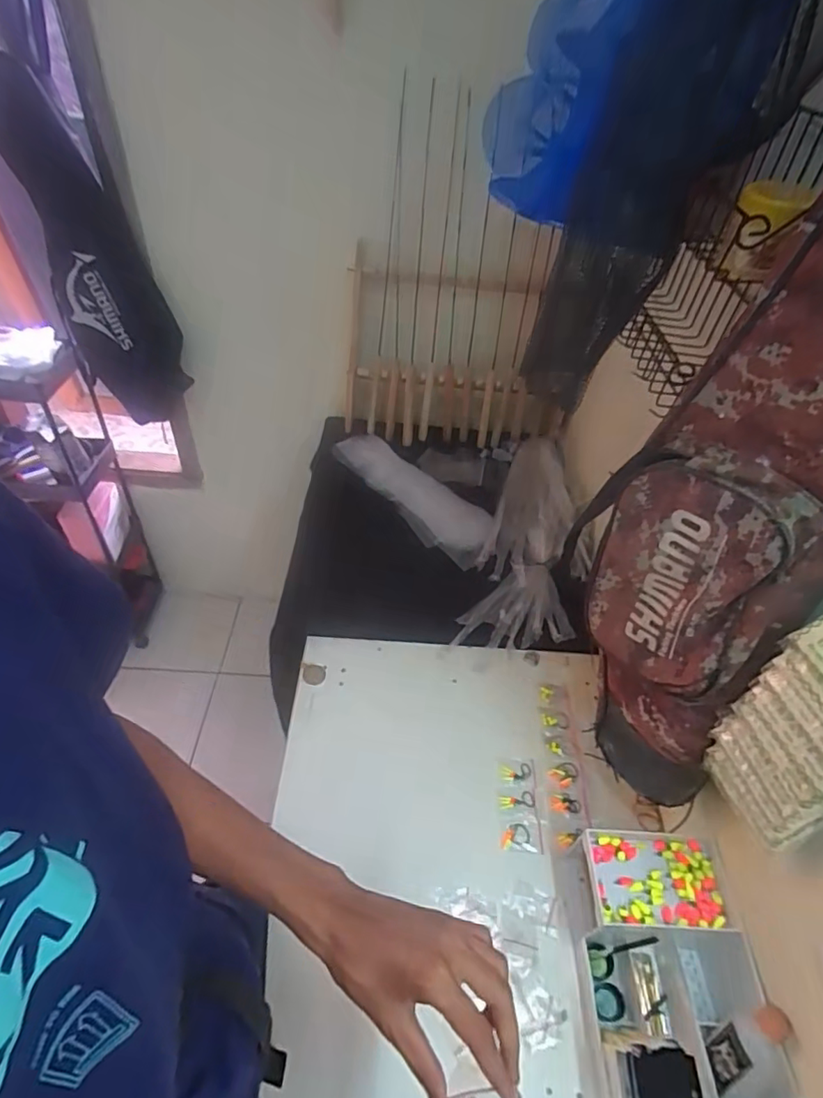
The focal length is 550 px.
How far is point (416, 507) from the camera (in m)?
1.06
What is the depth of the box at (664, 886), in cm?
58.8
